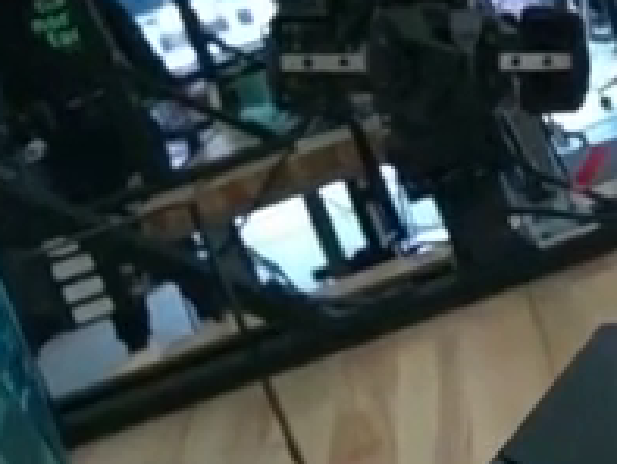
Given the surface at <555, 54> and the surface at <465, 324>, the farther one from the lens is the surface at <465, 324>.
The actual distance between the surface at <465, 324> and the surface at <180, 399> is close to 22.3cm.
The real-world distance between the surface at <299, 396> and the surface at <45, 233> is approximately 21.2cm.
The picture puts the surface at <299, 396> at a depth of 73.4cm.
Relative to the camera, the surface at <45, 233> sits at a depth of 78.1cm.
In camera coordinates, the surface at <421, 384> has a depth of 66.6cm.
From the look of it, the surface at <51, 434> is 48.5cm from the camera.
